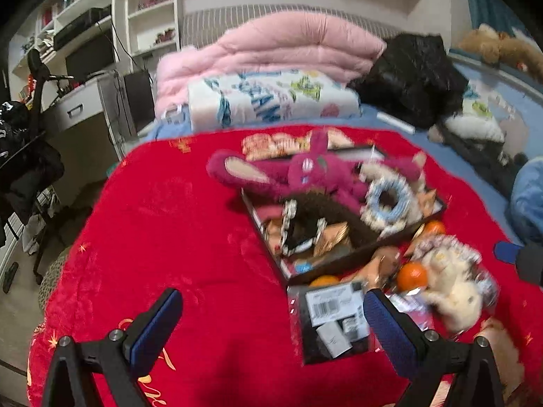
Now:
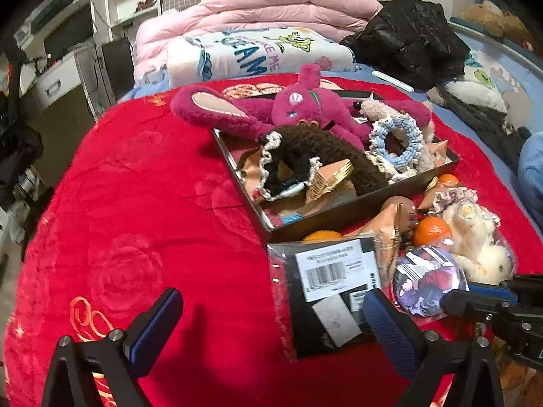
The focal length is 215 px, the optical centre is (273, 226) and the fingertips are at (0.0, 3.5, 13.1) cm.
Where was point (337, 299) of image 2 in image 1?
[334, 324]
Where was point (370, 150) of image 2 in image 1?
[366, 208]
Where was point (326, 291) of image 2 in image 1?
[326, 318]
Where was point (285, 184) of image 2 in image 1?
[299, 241]
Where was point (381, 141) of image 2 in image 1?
[375, 200]
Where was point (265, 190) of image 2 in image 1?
[284, 247]
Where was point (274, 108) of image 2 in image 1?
[290, 172]
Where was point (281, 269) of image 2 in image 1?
[295, 303]
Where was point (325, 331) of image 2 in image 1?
[325, 346]
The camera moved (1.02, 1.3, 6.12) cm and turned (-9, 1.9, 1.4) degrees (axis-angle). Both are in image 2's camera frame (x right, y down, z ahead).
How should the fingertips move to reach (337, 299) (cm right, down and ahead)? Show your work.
In image 1: (334, 324)
Lens distortion: too large to triangulate
Depth by eye ≈ 12.2 cm
Right of the camera ≈ 4.0 cm
Down from the camera ≈ 4.5 cm
From the fingertips = (right, down, depth) - fingertips = (4.0, 4.5, 12.2) - (0.0, 3.5, 13.1) = (4.0, 1.0, -0.9) cm
Between the fingers? maybe
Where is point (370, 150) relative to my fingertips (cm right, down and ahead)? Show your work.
In image 1: (366, 208)
Lens distortion: too large to triangulate
Depth by eye ≈ 21.6 cm
Right of the camera ≈ 11.1 cm
Down from the camera ≈ -8.7 cm
From the fingertips = (right, down, depth) - fingertips = (11.1, -8.7, 21.6) - (0.0, 3.5, 13.1) = (11.1, -12.2, 8.5) cm
Between the fingers? no
